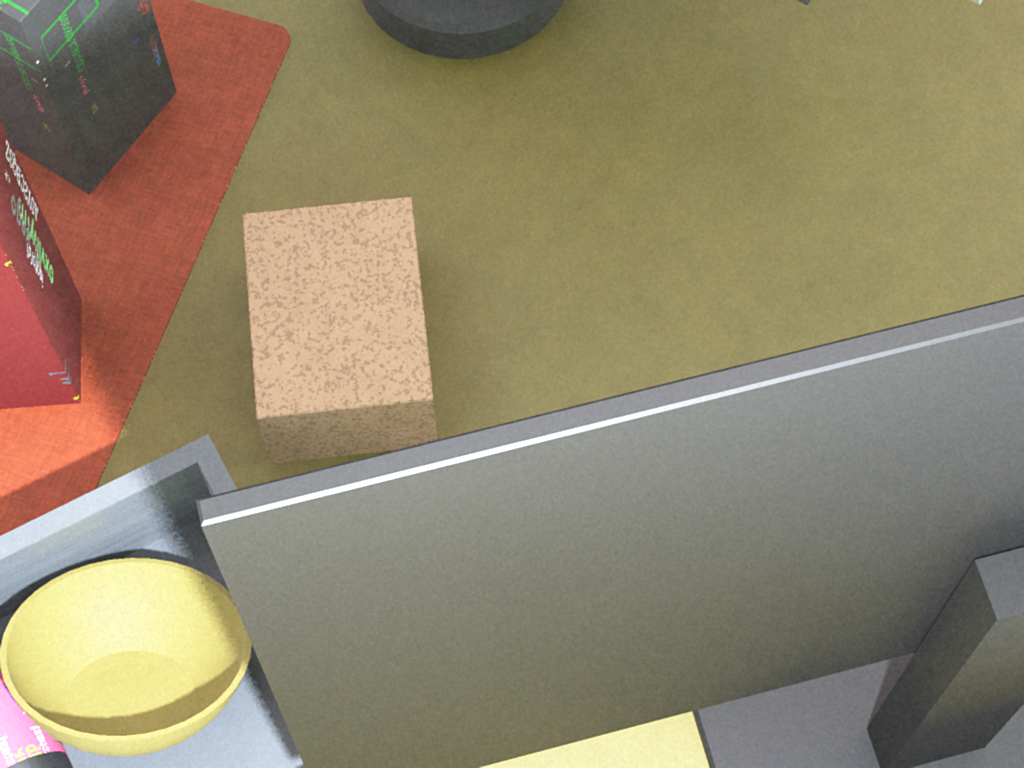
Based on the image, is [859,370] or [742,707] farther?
[742,707]

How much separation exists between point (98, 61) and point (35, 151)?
0.305 ft

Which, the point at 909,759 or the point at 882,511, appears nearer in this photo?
the point at 882,511

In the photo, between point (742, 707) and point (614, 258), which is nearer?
point (742, 707)

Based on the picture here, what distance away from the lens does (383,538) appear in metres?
0.598

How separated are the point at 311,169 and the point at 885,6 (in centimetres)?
36.0

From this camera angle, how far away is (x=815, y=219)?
1169 mm

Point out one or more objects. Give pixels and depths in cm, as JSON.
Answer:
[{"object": "box", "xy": [338, 330], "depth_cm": 107.0}]

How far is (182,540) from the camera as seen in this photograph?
1.088 metres

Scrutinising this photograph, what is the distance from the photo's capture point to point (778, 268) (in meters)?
1.156

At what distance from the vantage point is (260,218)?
1.096m

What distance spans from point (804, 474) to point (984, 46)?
642mm

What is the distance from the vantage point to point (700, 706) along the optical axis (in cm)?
90.3

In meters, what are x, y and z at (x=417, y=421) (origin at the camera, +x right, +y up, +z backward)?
(-0.050, -0.020, -1.078)

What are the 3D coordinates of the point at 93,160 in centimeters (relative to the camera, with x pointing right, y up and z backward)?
(-23.8, 12.7, -115.6)

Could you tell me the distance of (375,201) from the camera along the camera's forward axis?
1.100 metres

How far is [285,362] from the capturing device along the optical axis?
1.062 meters

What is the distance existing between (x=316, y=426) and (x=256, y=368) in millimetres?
44
